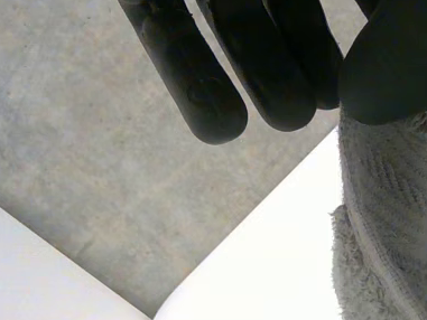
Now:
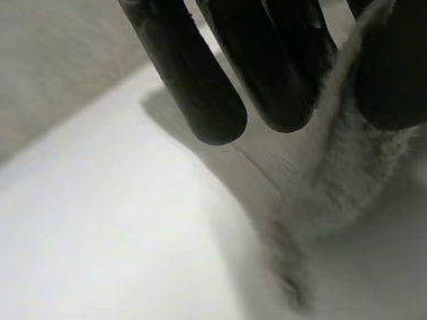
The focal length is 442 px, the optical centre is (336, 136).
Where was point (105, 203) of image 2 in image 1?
out of view
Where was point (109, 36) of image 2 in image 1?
[248, 162]
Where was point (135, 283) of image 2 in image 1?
out of view
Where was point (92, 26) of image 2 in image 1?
[233, 156]
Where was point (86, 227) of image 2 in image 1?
out of view
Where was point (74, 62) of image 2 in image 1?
[222, 190]
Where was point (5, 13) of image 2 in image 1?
[166, 160]
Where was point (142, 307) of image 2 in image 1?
out of view
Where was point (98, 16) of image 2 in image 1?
[237, 146]
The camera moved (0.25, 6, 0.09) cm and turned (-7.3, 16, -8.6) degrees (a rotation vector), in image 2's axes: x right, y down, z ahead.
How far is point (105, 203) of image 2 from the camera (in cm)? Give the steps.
Same point in image 1: out of view, so can't triangulate
Depth ≈ 34.3 cm
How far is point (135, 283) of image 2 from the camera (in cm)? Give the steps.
Same point in image 1: out of view, so can't triangulate
Depth ≈ 24.6 cm
